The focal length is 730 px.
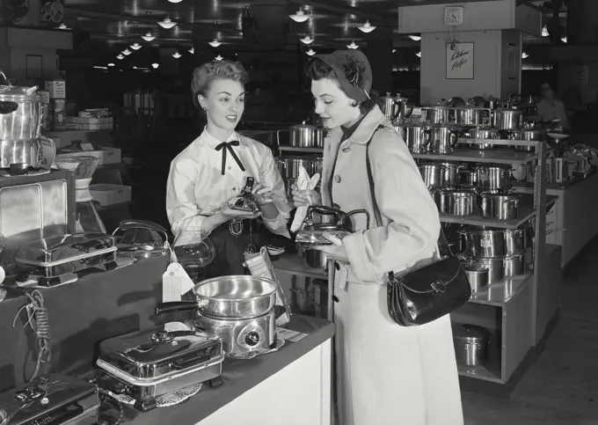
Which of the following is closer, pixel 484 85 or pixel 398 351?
pixel 398 351

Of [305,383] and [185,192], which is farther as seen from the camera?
[185,192]

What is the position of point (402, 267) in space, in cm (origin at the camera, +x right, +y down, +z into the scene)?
(37, 20, 261)

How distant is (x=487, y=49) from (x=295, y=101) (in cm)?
1483

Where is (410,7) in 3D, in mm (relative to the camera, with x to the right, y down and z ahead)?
(1412, -2601, 9227)

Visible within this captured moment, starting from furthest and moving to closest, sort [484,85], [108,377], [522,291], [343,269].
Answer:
[484,85]
[522,291]
[343,269]
[108,377]

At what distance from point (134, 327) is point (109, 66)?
2980 centimetres

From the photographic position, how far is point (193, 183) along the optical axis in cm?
323

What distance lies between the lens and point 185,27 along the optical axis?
2248 centimetres

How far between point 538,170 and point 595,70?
48.3ft

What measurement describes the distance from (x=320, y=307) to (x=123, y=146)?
16.0 meters

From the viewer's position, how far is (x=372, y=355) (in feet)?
8.78

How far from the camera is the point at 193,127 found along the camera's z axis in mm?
23703

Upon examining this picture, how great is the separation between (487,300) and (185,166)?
199 centimetres

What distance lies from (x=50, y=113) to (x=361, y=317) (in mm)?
8143

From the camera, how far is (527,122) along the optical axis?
684 cm

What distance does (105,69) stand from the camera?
29562 millimetres

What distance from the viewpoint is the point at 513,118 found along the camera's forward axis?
20.3 feet

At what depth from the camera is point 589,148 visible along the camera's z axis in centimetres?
902

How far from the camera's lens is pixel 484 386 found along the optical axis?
4273 mm

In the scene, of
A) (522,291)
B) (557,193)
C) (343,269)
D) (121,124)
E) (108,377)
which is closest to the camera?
(108,377)

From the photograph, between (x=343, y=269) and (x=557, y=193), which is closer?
(x=343, y=269)

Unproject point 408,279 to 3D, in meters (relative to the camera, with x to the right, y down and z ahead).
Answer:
(0.39, 0.24, 2.56)
